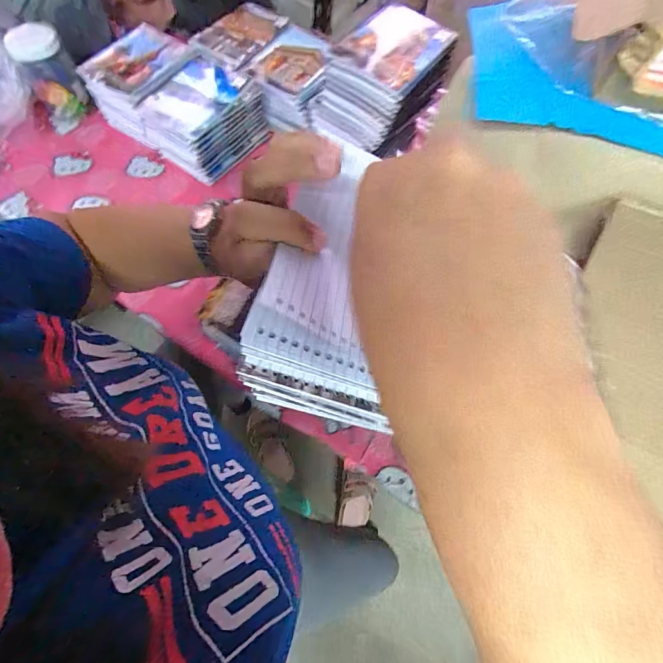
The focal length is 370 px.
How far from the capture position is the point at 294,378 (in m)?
0.209

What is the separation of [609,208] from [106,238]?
22.67 inches

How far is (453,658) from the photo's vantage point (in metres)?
0.952

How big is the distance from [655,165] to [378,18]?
0.487 m

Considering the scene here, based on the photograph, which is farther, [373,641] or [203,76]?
[373,641]

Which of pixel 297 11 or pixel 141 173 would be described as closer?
pixel 141 173

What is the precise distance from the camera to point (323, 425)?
23.27 inches

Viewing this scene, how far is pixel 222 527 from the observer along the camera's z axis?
26.3 cm

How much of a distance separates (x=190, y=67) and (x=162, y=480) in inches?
33.47

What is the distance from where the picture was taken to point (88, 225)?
1.147 ft

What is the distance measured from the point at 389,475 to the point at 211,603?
15.41 inches

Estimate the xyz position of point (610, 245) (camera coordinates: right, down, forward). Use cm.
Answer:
(33.0, -10.2, 43.5)

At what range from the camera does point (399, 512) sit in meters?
1.161

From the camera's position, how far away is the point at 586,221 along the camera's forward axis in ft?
1.550

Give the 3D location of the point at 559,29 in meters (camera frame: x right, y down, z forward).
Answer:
(0.312, -0.415, 0.504)

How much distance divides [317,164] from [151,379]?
0.234 metres

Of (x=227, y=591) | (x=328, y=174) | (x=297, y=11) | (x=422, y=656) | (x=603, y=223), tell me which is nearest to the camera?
(x=328, y=174)

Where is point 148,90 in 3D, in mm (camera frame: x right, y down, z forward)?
(-351, -462, 706)

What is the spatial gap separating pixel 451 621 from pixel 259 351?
46.35 inches

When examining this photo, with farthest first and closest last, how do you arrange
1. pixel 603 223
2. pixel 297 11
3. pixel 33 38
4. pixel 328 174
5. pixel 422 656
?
1. pixel 297 11
2. pixel 422 656
3. pixel 33 38
4. pixel 603 223
5. pixel 328 174

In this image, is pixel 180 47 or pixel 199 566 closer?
pixel 199 566

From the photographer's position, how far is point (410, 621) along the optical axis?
3.405 ft

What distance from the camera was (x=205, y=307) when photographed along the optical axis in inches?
19.11
